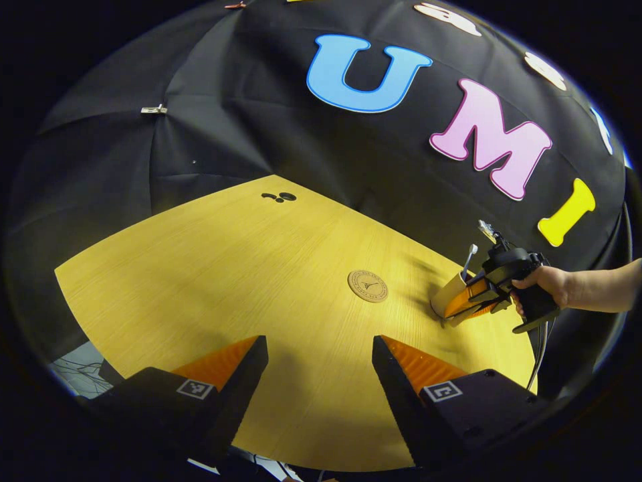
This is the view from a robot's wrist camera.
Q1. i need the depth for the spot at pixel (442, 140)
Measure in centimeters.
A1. I'd estimate 45.2 centimeters.

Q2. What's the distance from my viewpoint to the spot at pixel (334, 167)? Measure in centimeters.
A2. About 63.9 centimeters.

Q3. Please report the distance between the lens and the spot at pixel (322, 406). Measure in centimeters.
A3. Depth: 17.2 centimeters.

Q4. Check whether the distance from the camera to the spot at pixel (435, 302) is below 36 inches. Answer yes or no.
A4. yes

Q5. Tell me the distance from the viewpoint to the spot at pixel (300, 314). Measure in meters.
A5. The spot at pixel (300, 314) sits about 0.288 meters away.

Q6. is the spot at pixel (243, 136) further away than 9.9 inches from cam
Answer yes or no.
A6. yes

